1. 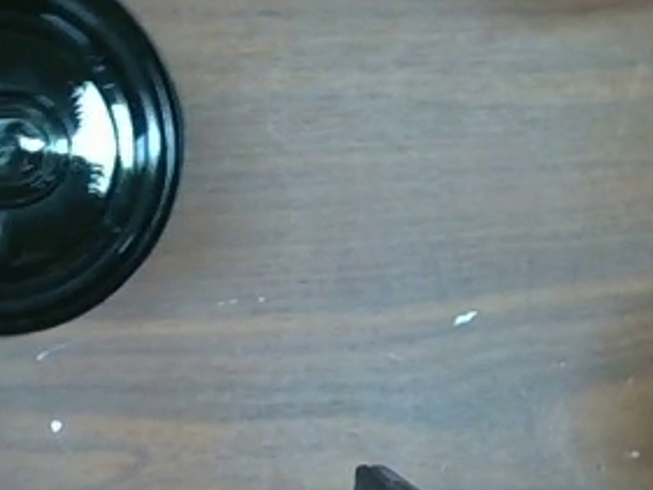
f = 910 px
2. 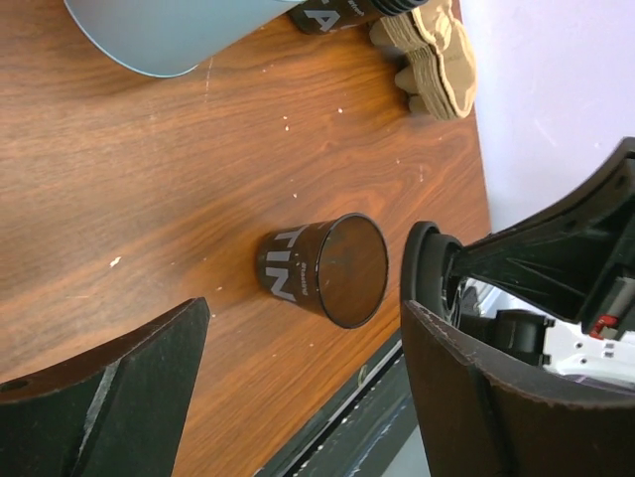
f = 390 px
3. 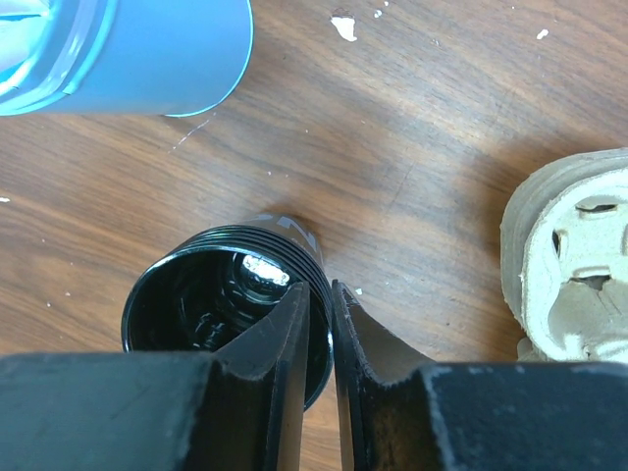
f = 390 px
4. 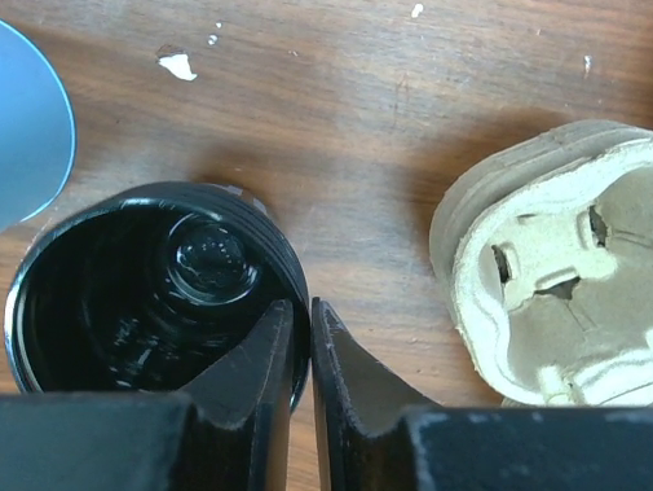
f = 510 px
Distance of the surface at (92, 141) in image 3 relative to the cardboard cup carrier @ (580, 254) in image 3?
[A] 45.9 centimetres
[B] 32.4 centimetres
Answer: [B]
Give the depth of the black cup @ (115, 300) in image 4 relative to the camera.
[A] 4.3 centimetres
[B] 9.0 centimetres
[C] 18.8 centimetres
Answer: [C]
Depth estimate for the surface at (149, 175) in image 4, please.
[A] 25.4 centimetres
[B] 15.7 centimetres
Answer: [A]
